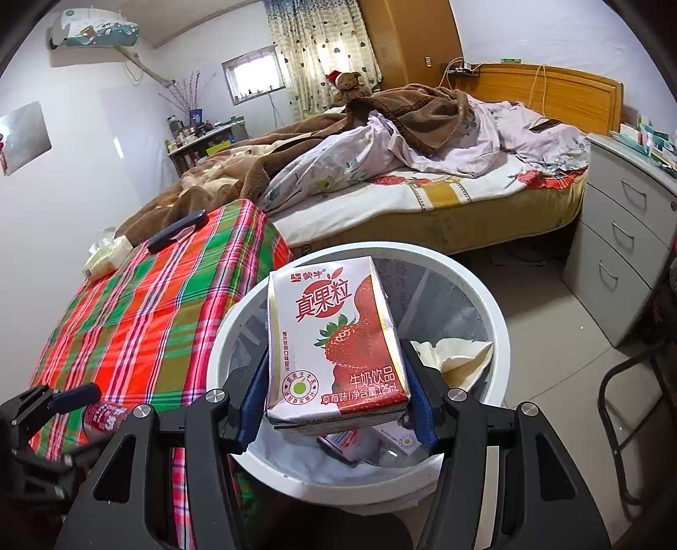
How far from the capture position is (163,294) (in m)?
0.317

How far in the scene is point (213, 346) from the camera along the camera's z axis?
212 millimetres

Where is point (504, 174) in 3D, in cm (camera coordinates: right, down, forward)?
(51.3, -31.6, 60.6)

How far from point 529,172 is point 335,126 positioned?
0.681m

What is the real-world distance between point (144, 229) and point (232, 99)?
2280 mm

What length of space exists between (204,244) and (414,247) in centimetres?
33.1

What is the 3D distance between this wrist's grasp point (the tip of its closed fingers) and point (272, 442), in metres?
0.111

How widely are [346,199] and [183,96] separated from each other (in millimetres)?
2614

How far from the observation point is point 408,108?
2.429 feet

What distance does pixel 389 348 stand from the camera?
91 mm

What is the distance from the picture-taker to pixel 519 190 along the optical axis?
547mm

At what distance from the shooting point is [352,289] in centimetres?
11.0

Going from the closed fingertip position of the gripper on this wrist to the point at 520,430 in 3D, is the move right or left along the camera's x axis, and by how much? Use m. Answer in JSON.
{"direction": "right", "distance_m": 0.055}

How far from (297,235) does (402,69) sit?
70.24 inches

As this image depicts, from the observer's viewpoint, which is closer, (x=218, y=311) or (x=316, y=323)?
(x=316, y=323)

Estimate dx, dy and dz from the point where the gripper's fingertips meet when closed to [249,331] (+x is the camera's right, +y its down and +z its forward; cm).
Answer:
(-8.2, 1.3, 11.4)

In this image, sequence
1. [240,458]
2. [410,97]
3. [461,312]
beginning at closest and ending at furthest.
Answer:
[240,458] → [461,312] → [410,97]

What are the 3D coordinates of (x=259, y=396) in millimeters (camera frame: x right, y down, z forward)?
(-26, 42, 85)

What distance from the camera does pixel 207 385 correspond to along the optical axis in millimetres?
181

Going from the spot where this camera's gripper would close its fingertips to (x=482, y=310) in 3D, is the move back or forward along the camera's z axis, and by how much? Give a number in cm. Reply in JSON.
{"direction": "forward", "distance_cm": 4.9}

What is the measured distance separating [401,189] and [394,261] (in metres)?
0.435

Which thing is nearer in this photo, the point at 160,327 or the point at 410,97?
the point at 160,327

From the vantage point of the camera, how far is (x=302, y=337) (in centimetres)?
9.9

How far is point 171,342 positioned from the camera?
9.37 inches

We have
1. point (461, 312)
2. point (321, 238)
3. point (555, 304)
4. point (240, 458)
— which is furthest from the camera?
point (555, 304)

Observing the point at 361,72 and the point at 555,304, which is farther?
the point at 361,72

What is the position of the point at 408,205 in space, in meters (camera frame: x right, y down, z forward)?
(0.180, -0.178, 0.582)
